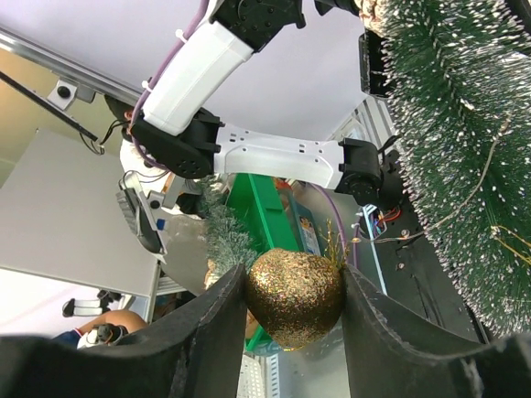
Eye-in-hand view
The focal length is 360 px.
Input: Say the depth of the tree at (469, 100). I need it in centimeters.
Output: Close to 16.6 cm.
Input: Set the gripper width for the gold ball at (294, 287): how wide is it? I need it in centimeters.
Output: Maybe 3.7 cm.
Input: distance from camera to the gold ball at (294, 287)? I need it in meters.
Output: Somewhere near 0.126 m.
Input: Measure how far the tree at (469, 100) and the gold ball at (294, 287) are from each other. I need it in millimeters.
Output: Approximately 121 mm.
